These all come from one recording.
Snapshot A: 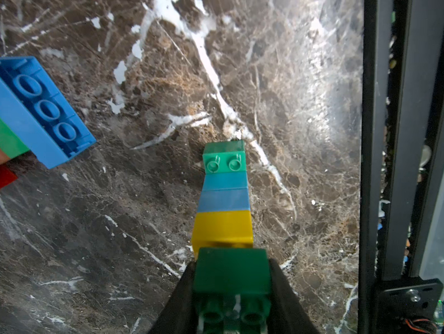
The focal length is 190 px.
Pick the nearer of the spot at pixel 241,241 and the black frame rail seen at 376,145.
spot at pixel 241,241
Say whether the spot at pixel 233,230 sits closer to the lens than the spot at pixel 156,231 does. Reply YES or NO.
YES
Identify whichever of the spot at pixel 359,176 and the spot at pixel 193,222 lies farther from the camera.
spot at pixel 193,222
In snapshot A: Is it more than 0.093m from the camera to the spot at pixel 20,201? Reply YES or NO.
YES
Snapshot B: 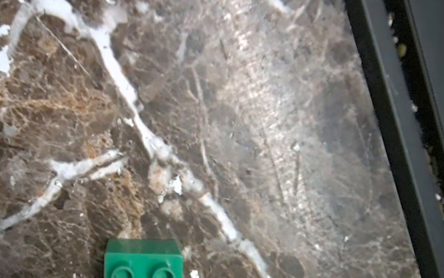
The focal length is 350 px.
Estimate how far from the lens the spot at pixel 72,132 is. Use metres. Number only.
0.141
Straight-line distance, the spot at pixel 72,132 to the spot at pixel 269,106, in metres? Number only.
0.086
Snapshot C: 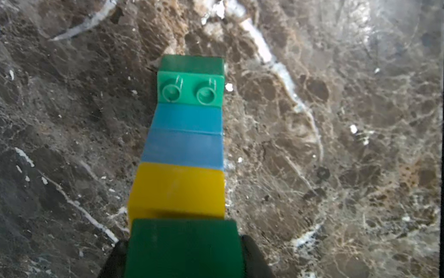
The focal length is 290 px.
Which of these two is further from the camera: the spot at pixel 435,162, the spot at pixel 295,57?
spot at pixel 435,162
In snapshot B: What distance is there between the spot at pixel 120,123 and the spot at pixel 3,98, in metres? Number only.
0.050
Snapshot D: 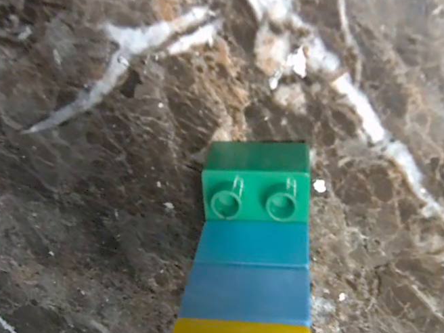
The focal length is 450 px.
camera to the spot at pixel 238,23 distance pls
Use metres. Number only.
0.134
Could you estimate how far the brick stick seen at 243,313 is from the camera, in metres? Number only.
0.105
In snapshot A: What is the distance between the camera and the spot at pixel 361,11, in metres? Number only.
0.106
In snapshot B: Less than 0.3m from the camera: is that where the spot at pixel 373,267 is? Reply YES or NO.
YES
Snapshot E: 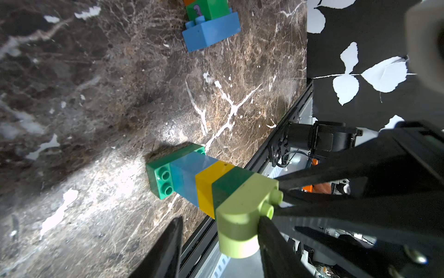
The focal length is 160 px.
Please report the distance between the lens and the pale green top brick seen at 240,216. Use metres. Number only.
0.088
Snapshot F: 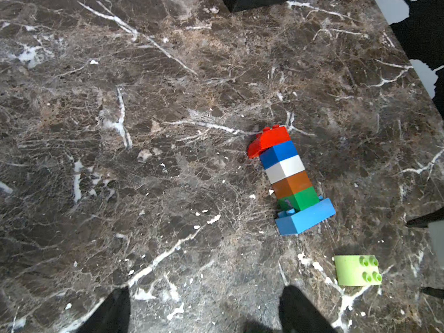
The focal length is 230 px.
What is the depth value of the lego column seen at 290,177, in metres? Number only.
0.285
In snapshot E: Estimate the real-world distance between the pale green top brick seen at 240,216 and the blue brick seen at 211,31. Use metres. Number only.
0.156
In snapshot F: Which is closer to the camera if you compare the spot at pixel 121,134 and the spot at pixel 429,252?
spot at pixel 121,134
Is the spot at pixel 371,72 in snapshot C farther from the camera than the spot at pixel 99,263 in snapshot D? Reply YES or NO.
NO
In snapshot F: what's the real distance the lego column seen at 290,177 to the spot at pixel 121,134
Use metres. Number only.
0.200
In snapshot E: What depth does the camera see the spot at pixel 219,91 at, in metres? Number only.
0.222
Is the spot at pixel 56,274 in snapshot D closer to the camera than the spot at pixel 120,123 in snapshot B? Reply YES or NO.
NO
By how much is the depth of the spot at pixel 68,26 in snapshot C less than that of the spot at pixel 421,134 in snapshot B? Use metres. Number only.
0.047
